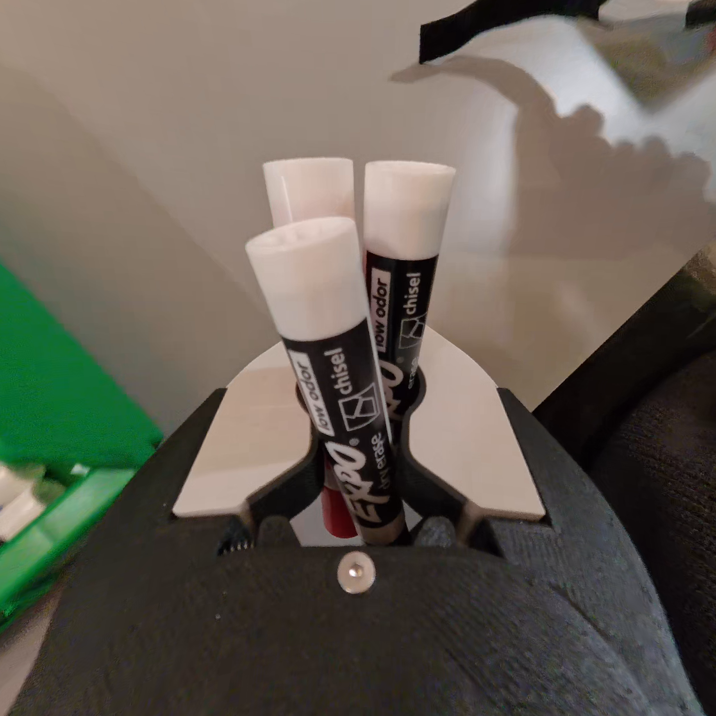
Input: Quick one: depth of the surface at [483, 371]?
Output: I'd say 102 mm.
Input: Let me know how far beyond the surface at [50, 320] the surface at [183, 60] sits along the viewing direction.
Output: Roughly 40 mm farther from the camera.
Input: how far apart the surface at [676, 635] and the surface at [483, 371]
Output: Roughly 188 mm.
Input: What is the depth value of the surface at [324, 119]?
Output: The surface at [324, 119] sits about 207 mm away.
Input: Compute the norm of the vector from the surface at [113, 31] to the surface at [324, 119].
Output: Around 139 mm, point to point.
